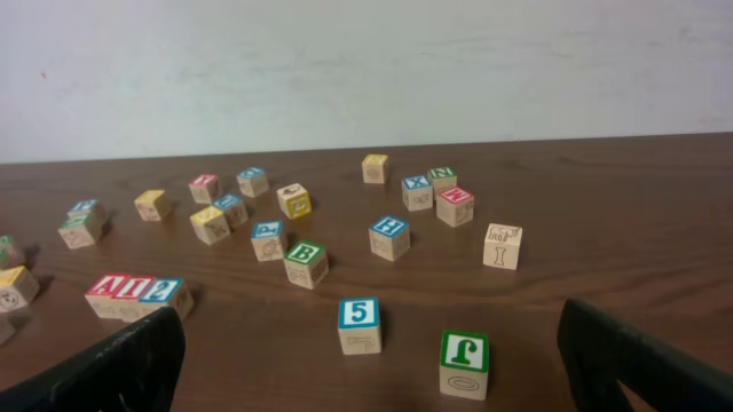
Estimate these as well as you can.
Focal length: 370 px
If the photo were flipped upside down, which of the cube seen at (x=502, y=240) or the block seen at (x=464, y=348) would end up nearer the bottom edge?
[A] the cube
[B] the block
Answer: [A]
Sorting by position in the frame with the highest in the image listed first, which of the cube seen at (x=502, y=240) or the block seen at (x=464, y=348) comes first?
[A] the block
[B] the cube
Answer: [B]
